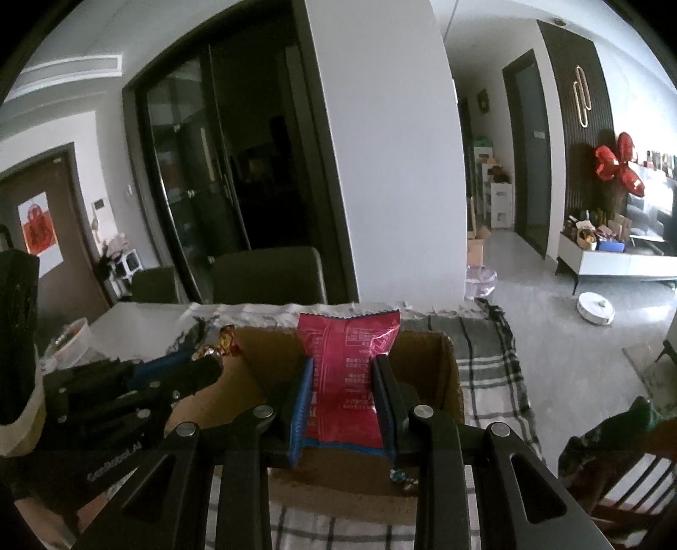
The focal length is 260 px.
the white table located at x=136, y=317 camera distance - 0.710 m
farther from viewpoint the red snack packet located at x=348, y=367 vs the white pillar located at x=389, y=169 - The white pillar
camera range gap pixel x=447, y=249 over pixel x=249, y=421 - 1.142 m
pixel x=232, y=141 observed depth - 1.260 m
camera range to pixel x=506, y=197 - 2.593 m
